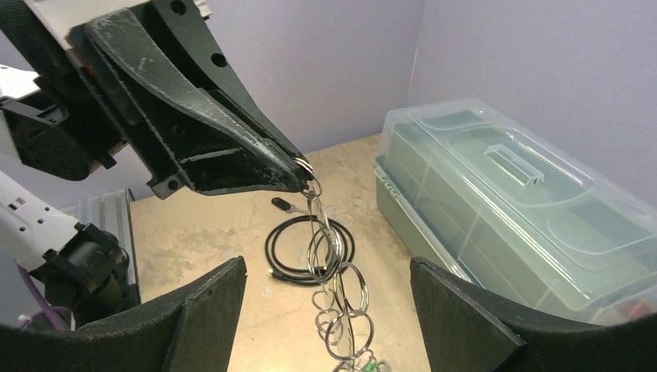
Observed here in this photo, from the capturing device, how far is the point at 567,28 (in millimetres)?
566

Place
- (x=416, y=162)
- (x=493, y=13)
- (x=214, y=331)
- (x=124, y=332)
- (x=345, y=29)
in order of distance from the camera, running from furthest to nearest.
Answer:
(x=345, y=29), (x=493, y=13), (x=416, y=162), (x=214, y=331), (x=124, y=332)

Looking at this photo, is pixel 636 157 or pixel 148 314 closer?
pixel 148 314

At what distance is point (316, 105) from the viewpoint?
2.743ft

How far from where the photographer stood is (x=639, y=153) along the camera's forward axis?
520mm

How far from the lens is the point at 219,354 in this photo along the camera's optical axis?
11.0 cm

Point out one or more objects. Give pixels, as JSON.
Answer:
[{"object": "green-headed key", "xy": [373, 369]}, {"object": "keyring", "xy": [330, 258]}]

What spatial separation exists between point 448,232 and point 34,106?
457 mm

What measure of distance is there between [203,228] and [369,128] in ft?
1.71

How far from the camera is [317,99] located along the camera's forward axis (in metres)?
0.83

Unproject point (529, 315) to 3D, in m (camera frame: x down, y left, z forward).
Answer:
(0.030, -0.047, 0.078)

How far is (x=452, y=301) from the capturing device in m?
0.10

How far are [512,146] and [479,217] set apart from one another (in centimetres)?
15.5

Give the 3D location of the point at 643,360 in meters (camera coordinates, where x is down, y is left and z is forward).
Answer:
(0.022, -0.039, 0.041)

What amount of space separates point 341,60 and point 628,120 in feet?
1.81

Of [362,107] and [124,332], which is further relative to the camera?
[362,107]

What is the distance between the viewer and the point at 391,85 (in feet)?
3.00

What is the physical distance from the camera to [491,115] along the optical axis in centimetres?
56.8
